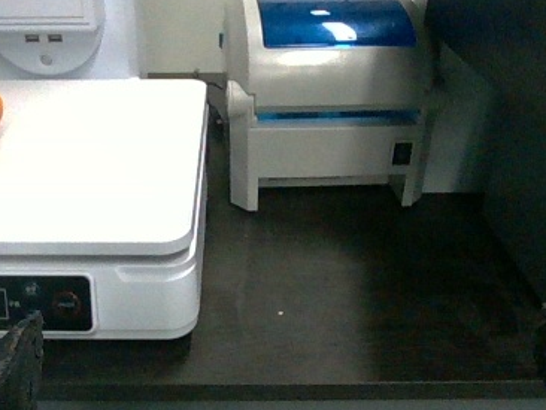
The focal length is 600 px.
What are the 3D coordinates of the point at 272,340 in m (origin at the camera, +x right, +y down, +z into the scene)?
(-0.001, 0.091, 0.408)

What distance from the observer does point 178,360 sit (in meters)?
0.39

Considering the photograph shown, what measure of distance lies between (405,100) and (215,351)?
256 millimetres

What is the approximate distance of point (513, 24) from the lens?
0.35 metres

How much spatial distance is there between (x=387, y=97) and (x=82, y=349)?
0.30m

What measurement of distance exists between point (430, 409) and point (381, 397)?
0.03 meters

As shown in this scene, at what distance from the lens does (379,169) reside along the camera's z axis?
0.54 m

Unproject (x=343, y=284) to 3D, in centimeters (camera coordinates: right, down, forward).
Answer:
(5.3, 6.0, 46.5)

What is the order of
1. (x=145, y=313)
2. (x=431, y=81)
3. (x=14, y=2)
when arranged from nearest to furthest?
(x=145, y=313)
(x=431, y=81)
(x=14, y=2)

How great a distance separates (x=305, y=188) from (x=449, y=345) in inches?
8.76

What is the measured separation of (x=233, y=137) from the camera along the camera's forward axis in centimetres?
51.7

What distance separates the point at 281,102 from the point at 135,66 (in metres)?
0.25

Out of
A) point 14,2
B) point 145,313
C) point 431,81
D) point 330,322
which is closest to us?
point 145,313

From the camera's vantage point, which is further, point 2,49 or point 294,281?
point 2,49

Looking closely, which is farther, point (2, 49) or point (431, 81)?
point (2, 49)

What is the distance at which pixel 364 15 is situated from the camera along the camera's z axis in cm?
50.1

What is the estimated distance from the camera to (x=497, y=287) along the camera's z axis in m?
0.47

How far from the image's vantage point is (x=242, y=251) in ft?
1.63

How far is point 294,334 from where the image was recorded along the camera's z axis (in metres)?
0.41

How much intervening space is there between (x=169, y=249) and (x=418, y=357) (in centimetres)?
17.8

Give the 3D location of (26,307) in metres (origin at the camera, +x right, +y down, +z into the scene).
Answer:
(-0.147, 0.062, 0.350)

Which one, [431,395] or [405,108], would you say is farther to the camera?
[405,108]

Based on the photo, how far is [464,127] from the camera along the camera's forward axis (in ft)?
1.77
